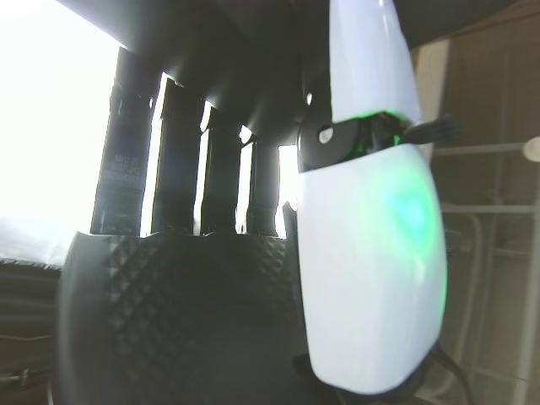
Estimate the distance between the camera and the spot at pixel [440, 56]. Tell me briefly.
That's 212.4 cm.

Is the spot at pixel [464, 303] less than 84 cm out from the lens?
No.

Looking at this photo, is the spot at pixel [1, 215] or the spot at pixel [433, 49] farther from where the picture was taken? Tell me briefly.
The spot at pixel [433, 49], I'd say.

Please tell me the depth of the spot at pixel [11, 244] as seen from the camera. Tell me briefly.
Maybe 32.3 cm.

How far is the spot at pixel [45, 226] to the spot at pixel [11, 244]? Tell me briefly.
Around 3.9 cm.

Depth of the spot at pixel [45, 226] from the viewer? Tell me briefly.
About 34.3 cm from the camera.

